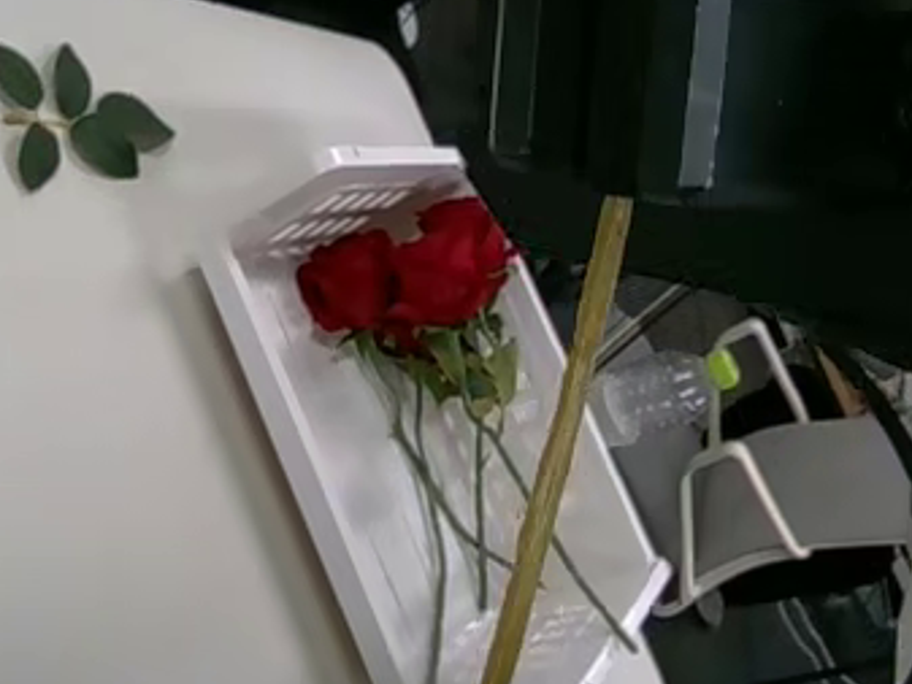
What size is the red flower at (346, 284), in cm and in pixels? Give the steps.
Real size ~ 6.6 cm
Opposite edges: (346, 236), (346, 331)
Apparent size = 331 - 236 = 95 px
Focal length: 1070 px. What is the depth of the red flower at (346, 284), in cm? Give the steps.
Distance = focal length * real size / apparent size = 1070 * 6.6 / 95 = 74.3 cm
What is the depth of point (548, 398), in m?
0.832
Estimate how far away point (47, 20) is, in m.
0.676
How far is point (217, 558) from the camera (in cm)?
59.8
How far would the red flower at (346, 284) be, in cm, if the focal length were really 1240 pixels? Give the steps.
Distance = focal length * real size / apparent size = 1240 * 6.6 / 95 = 86.1 cm
